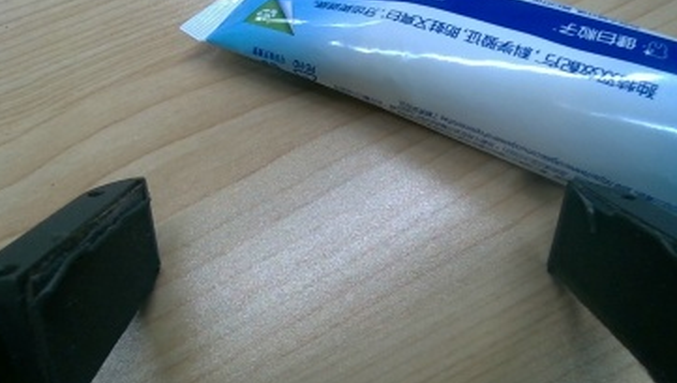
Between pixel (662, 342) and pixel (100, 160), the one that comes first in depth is pixel (662, 342).
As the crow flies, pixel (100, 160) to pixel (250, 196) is 0.042 m.
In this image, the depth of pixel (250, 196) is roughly 0.104 m.
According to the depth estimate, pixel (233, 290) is 0.094 m from the camera.
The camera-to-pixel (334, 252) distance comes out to 0.099 m.
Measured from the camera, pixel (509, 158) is 0.102 m away.
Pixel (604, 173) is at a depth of 0.089 m.
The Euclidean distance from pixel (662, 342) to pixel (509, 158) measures 0.051 m.
